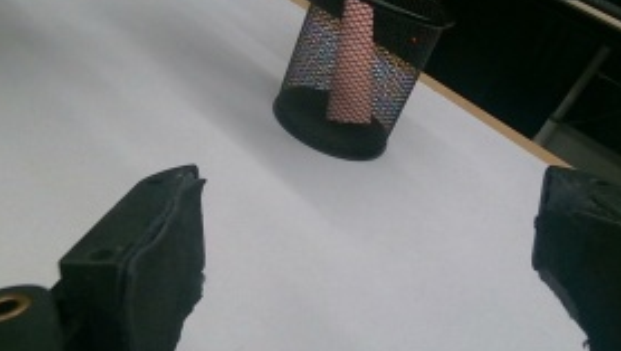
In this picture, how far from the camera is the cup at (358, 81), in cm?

The camera is 28.3 cm from the cup at (358, 81).

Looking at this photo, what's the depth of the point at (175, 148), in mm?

The depth is 256 mm.

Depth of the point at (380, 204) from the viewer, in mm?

The camera is 282 mm from the point at (380, 204).

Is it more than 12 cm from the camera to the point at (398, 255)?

yes

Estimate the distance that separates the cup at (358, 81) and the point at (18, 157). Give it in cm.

The distance is about 17.6 cm.

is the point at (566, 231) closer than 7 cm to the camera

no

